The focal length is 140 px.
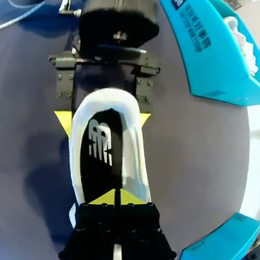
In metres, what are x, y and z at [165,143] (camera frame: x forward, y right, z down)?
(0.235, 0.063, 0.024)

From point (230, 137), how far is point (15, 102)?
501mm

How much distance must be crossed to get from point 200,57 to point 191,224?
381 mm

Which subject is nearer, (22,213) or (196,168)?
(22,213)

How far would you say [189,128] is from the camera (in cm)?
25.6

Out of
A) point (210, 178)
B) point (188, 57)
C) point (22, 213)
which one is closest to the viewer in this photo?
point (22, 213)

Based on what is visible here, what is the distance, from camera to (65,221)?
171 millimetres

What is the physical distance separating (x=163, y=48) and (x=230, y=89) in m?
0.162

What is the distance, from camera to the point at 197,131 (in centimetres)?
26.2

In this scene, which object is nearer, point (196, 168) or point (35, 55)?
point (35, 55)

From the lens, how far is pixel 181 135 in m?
0.248

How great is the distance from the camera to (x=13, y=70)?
0.158m

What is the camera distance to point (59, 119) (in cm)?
13.8

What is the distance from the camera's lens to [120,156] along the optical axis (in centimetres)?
17.0

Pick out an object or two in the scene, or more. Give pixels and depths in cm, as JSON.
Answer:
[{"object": "black insole", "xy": [100, 149], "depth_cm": 16.3}]

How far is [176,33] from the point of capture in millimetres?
264

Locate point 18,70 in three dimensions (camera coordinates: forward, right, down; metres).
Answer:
(0.161, -0.192, -0.110)

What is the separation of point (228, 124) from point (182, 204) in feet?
0.812
